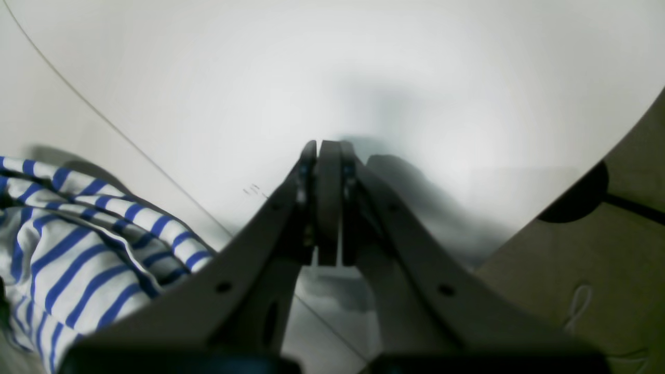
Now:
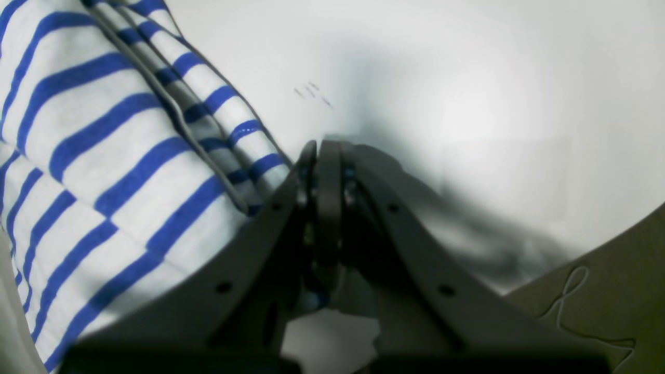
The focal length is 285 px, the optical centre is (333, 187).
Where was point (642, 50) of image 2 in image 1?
[469, 143]
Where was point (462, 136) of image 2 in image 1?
hidden
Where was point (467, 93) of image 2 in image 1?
hidden
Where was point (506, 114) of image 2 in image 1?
hidden
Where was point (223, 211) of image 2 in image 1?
hidden
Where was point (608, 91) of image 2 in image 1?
[454, 172]
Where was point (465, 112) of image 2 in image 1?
hidden
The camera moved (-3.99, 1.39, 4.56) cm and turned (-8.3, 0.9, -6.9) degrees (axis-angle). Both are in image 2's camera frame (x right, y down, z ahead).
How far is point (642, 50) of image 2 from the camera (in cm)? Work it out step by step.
Match in image 1: (469, 143)
Lens distortion: too large to triangulate
Estimated depth: about 10.1 cm
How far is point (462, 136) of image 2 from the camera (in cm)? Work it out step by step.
Match in image 1: hidden, so can't triangulate
Estimated depth: about 12.2 cm
